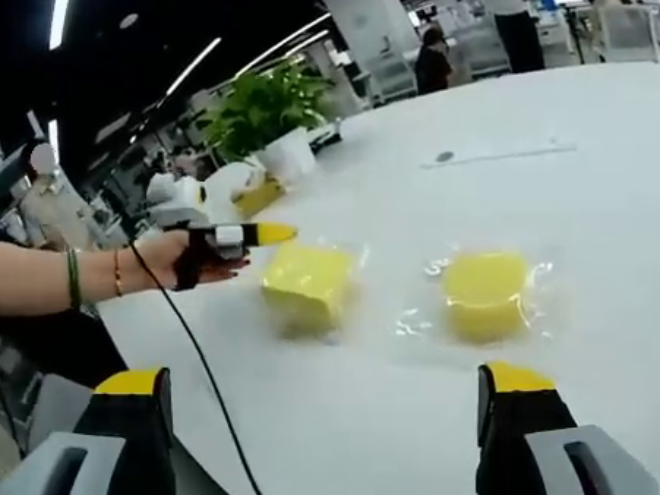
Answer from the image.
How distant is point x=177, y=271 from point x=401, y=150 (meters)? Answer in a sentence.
Measured in 3D, the distance from point x=401, y=150 to point x=177, y=271 is 0.535 m.
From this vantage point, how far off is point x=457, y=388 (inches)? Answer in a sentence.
Seen from the camera, point x=457, y=388 lies at a depth of 8.3 in.
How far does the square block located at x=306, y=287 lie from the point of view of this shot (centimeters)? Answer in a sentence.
The depth of the square block located at x=306, y=287 is 34.5 cm.
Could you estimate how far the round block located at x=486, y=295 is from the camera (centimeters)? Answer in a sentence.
The estimated depth of the round block located at x=486, y=295 from the camera is 22.5 cm.
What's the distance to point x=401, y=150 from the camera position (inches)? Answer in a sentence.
Seen from the camera, point x=401, y=150 lies at a depth of 26.1 in.
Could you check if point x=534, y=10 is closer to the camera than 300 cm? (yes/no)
Yes.
